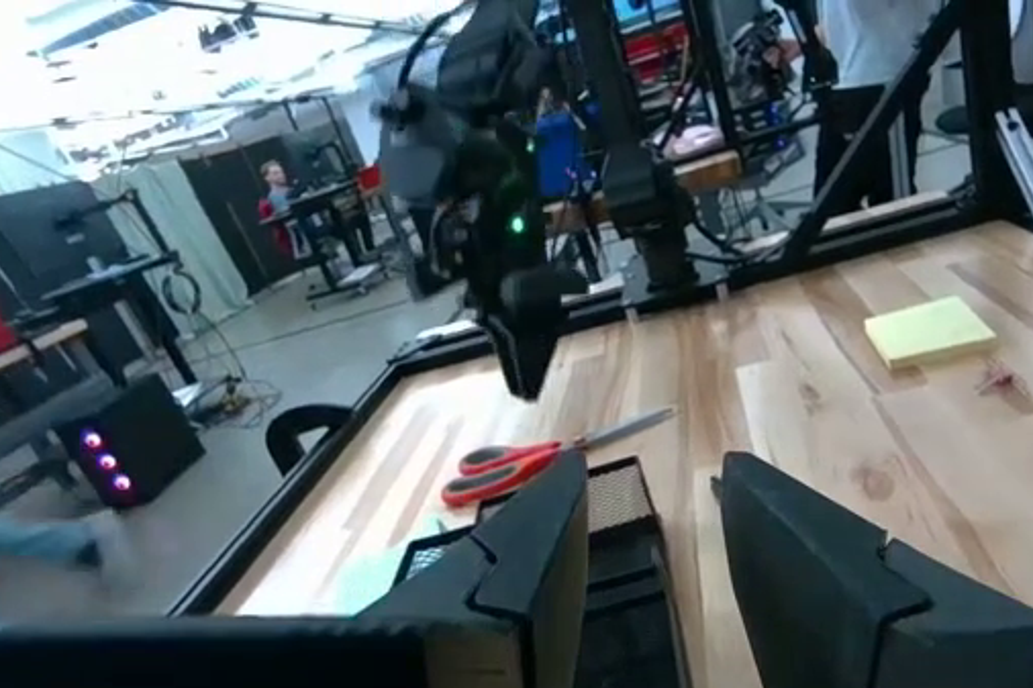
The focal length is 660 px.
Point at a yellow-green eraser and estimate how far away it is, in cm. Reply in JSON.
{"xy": [931, 333], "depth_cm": 51.4}
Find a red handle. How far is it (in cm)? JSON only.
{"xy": [486, 458], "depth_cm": 56.2}
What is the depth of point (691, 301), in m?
0.77
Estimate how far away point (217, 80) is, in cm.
458.4
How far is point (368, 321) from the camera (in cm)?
463.1
